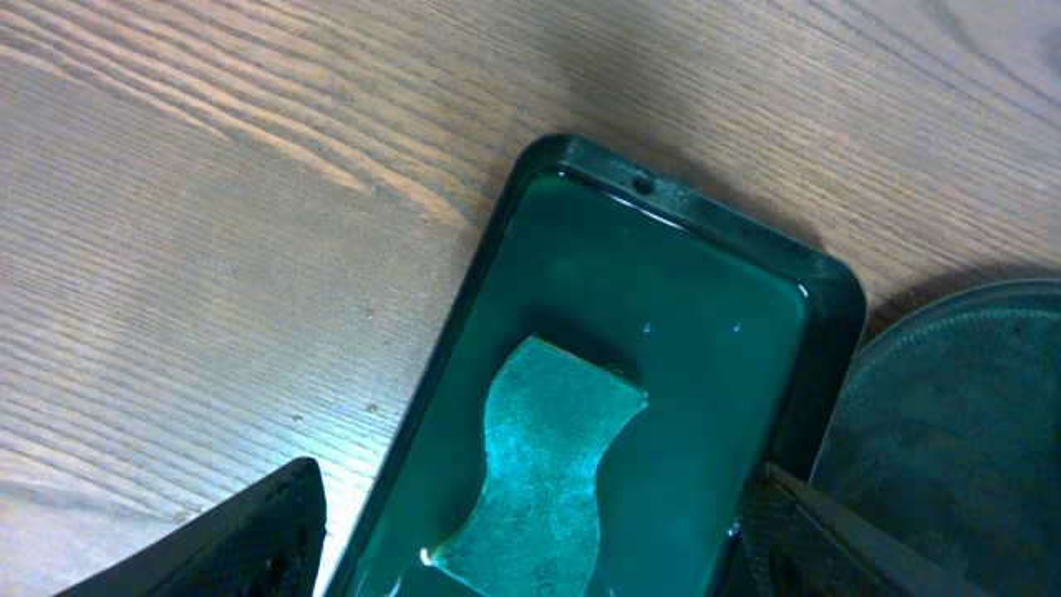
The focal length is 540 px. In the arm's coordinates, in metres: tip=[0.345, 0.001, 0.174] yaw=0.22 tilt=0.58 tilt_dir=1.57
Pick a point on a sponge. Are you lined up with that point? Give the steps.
Sponge: at (547, 465)
Where the gripper would land: (482, 407)
Error right in the image ≈ 0.030 m
Error up in the image ≈ -0.026 m
Image right, in the arm's axes = (cos(yaw), sin(yaw)) = (cos(0.22), sin(0.22)) = (0.976, 0.218)
Image up, in the arm's axes = (-sin(yaw), cos(yaw)) = (-0.218, 0.976)
Move = error right · image right + error up · image up = 0.030 · (0.976, 0.218) + (-0.026) · (-0.218, 0.976) = (0.035, -0.019) m
New position = tip + move = (0.345, 0.001) + (0.035, -0.019) = (0.380, -0.018) m
Length of the move = √(0.035² + (-0.019)²) = 0.040 m
Lined up (within 0.02 m)? 0.040 ≥ 0.02, so no
